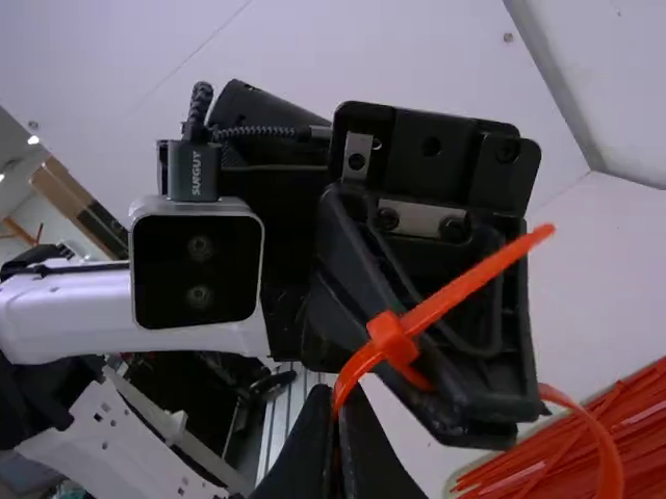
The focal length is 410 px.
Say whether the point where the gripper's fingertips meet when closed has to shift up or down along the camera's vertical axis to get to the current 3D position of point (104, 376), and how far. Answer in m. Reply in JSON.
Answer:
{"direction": "down", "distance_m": 0.069}

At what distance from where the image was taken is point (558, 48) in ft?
2.192

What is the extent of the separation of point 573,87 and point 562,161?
135 millimetres

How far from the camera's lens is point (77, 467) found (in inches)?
12.51

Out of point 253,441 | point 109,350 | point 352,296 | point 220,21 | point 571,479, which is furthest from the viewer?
point 253,441

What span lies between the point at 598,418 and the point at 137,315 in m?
0.481

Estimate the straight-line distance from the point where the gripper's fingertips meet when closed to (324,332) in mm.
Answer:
37

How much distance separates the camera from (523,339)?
87 millimetres

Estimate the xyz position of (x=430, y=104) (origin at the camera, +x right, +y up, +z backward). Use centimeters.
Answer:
(17.0, 26.6, -72.1)

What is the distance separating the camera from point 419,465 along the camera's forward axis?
1.743 ft

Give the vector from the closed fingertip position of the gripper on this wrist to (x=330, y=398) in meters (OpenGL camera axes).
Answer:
(-0.001, 0.006, 0.013)

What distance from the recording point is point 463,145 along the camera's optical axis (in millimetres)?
134

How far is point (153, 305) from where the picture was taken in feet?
0.434

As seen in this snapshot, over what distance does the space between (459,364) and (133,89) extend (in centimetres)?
77.0

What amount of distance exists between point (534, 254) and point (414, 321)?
2.332ft

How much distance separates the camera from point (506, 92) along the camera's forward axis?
72.0 cm

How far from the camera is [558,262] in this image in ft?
2.150

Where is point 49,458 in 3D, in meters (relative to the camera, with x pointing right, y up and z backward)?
(-0.219, -0.157, -0.310)

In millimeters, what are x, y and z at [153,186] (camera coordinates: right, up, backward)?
(-333, 125, -749)

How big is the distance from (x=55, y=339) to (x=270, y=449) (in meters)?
0.526

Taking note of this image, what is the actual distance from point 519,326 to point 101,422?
34.6 centimetres

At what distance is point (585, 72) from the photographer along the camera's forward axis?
0.649 meters

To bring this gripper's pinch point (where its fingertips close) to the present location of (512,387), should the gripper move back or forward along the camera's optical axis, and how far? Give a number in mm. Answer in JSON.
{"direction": "back", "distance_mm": 20}

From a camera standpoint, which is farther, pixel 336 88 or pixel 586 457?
pixel 336 88

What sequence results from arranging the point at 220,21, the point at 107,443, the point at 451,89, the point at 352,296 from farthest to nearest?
the point at 451,89
the point at 220,21
the point at 107,443
the point at 352,296

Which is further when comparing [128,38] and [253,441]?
[253,441]

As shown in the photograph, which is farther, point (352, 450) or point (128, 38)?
point (128, 38)
